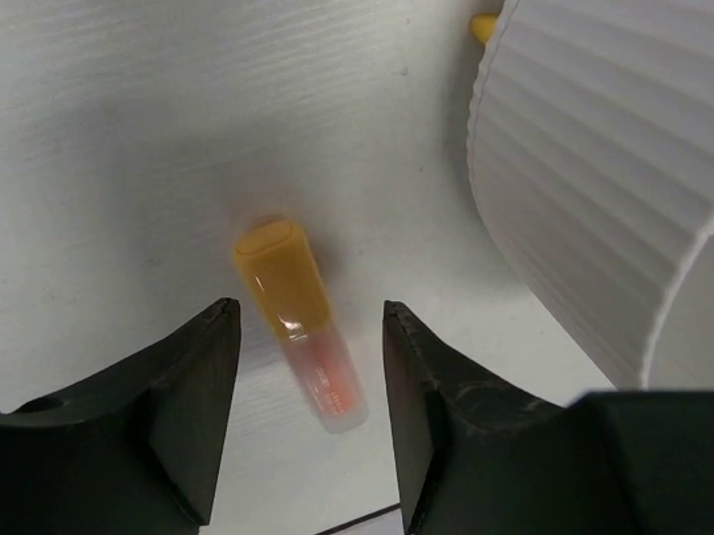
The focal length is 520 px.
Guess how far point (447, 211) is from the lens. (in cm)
19.3cm
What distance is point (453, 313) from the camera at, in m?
0.231m
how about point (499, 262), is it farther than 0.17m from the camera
yes
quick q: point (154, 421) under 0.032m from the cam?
no
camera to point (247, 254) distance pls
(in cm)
16.0cm
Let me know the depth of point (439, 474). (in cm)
7.5cm
